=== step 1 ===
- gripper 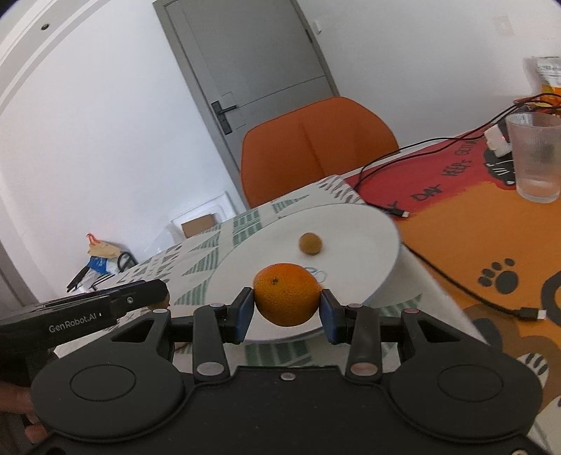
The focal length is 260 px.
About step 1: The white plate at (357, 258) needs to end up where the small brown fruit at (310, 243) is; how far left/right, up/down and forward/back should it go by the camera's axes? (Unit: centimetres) 4.4 left, then 1.3 up, then 4.5 forward
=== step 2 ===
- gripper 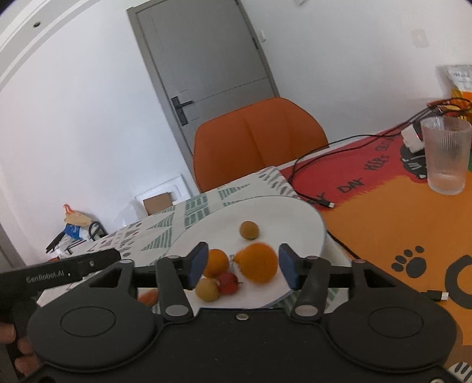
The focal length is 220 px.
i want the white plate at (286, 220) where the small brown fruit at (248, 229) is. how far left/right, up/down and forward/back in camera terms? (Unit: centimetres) 4.9 left, then 1.3 down, then 1.2 forward
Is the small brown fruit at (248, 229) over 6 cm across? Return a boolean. false
